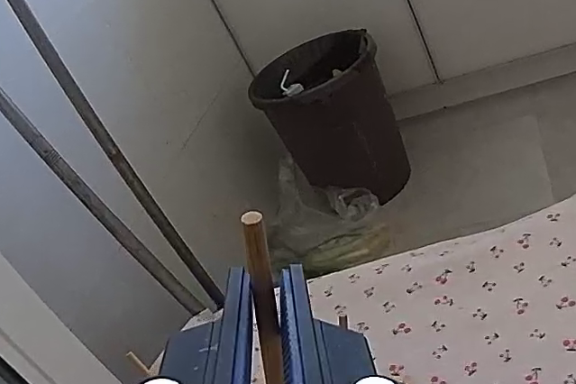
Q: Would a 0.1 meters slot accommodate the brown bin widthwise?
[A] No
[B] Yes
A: A
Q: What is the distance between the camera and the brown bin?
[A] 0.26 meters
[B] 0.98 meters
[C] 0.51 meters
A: B
